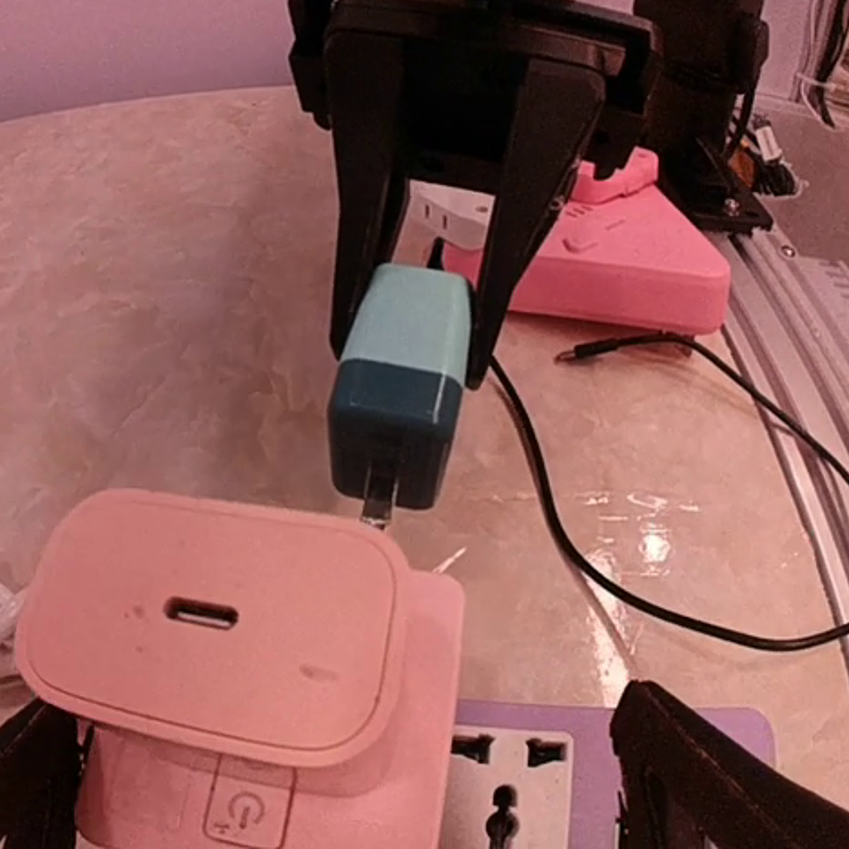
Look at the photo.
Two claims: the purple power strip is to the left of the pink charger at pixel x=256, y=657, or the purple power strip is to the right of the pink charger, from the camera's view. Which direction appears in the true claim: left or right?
right
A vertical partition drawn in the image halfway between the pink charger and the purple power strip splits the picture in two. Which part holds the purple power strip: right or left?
right
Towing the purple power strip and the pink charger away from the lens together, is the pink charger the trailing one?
yes
